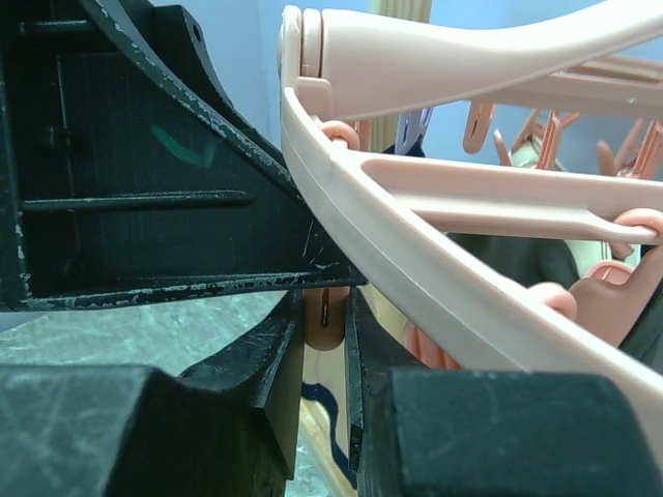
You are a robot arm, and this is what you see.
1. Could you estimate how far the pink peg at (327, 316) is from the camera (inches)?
5.1 inches
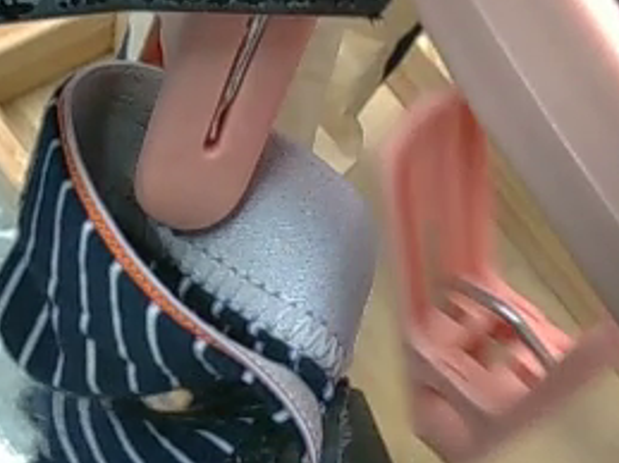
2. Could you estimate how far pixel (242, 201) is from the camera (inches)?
5.5 inches
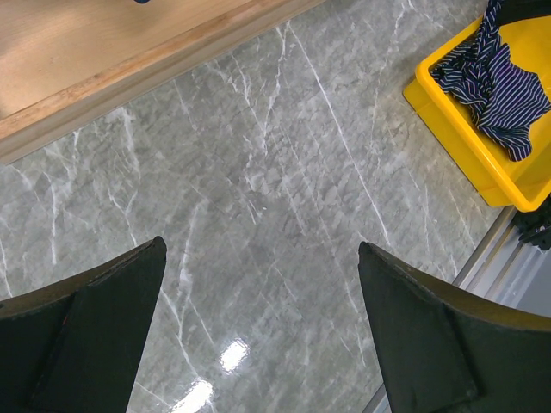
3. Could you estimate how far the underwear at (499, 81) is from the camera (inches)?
19.3 inches
